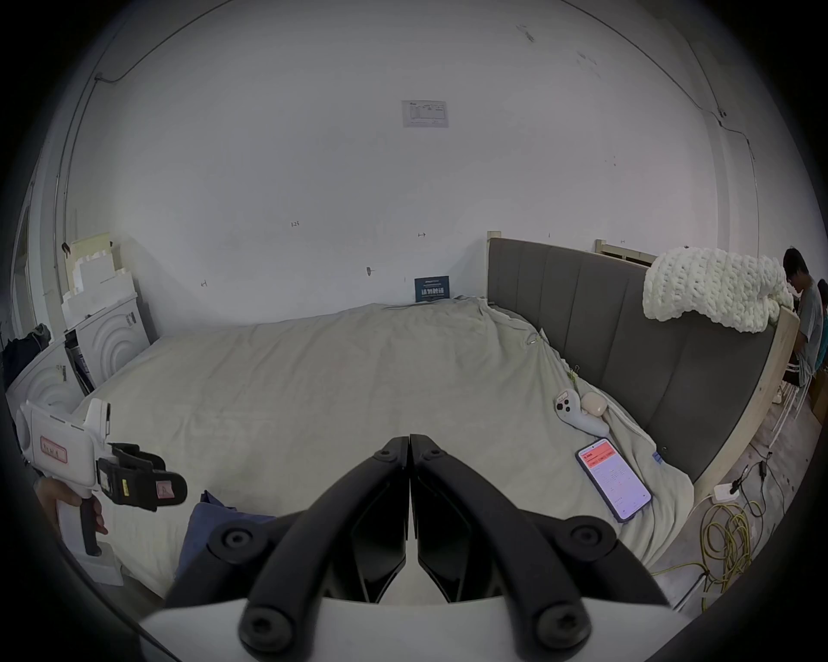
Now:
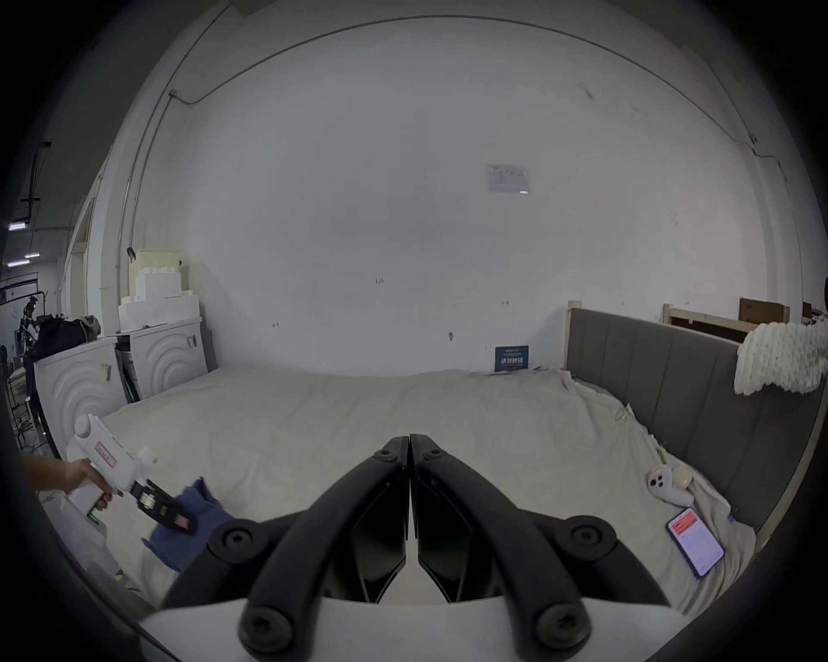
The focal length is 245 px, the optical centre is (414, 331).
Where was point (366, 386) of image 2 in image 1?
[289, 328]
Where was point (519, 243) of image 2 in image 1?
[435, 175]
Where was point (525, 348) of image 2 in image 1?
[446, 278]
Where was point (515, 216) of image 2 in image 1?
[432, 149]
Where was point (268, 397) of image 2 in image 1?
[200, 354]
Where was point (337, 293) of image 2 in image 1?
[255, 242]
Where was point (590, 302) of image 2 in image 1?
[509, 232]
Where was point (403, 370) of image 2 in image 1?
[326, 310]
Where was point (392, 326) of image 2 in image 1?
[311, 267]
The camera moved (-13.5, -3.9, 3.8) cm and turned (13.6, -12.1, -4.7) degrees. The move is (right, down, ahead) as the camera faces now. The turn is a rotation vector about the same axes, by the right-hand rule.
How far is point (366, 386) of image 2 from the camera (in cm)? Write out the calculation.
In image 1: (289, 328)
Lens distortion: too large to triangulate
Estimated depth ~ 105.3 cm
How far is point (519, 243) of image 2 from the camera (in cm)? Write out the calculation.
In image 1: (435, 175)
Lens distortion: too large to triangulate
Estimated depth ~ 109.0 cm
